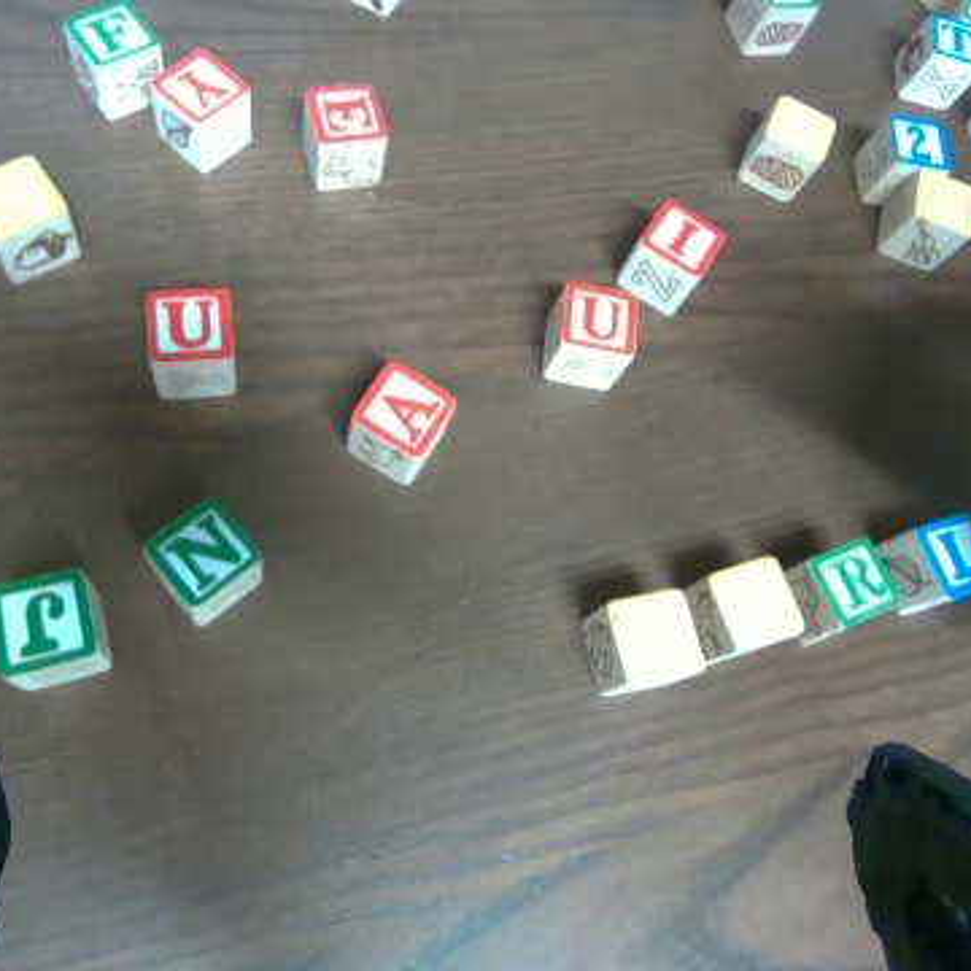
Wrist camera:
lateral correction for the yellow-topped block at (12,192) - left
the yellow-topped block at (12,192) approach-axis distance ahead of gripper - 27 cm
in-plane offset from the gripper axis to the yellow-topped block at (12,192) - left: 15 cm; up: 3 cm
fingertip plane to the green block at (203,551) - 18 cm
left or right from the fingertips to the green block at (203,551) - left
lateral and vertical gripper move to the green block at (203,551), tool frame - left: 7 cm; down: 7 cm
